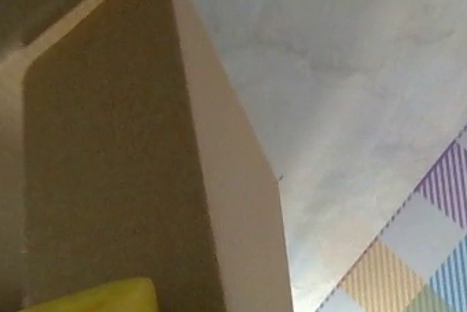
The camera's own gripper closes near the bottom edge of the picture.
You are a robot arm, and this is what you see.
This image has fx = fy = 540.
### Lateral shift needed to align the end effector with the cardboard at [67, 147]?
left: 50 millimetres

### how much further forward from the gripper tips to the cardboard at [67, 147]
27 millimetres

